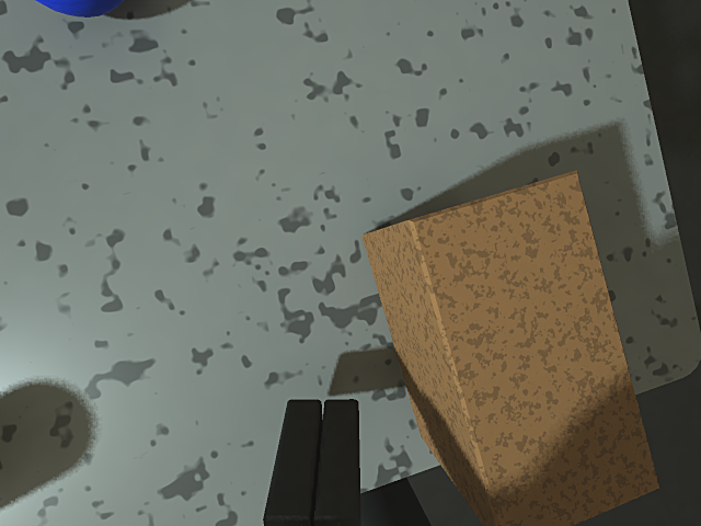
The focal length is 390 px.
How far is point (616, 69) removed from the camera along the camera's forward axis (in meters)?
0.155

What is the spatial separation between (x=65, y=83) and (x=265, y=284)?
0.092 metres

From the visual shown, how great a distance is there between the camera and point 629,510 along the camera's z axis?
86.5cm

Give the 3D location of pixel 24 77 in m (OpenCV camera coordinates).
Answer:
(-0.105, -0.060, 0.124)

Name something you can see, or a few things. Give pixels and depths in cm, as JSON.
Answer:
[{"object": "box", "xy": [515, 355], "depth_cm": 8.6}]

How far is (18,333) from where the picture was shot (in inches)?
4.93

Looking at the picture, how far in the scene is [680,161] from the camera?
2.858ft

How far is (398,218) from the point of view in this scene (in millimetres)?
143

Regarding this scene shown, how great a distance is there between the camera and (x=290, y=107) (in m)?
0.137

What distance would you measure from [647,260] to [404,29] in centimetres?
13.4

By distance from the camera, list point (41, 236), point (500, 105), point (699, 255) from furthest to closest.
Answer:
point (699, 255) > point (500, 105) > point (41, 236)

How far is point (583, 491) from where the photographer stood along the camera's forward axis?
0.291 feet

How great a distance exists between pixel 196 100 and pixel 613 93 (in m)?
0.160

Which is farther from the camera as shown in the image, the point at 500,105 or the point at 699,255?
the point at 699,255

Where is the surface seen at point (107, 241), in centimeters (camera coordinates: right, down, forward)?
(-8.1, -0.7, 12.9)

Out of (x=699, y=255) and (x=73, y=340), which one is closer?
(x=73, y=340)

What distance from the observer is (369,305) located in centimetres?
14.2

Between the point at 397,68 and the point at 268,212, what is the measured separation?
2.79 inches
